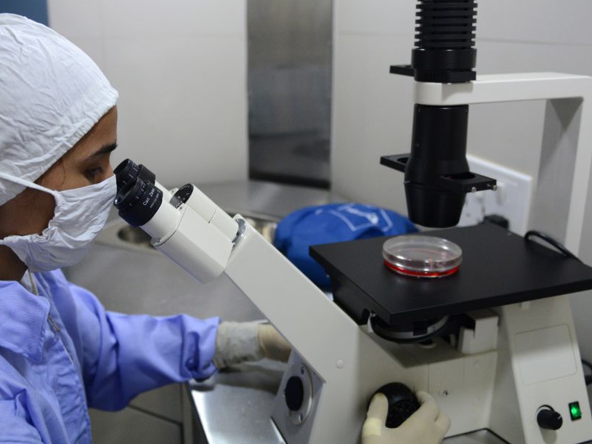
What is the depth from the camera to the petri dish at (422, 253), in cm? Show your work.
Opposite edges: (382, 250), (461, 262)
Physical size across the line of sight ≈ 12.4 cm
Size in the image = √((461 − 382)² + (262 − 250)²) = 80 px
Focal length ≈ 620 px
Depth = focal length × physical size / size in the image = 620 × 12.4 / 80 = 96.1 cm
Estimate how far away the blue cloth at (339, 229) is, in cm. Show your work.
Opposite edges: (310, 280), (405, 216)
Physical size across the line of sight ≈ 27.3 cm
Size in the image = √((405 − 310)² + (280 − 216)²) = 115 px
Depth = focal length × physical size / size in the image = 620 × 27.3 / 115 = 147.2 cm
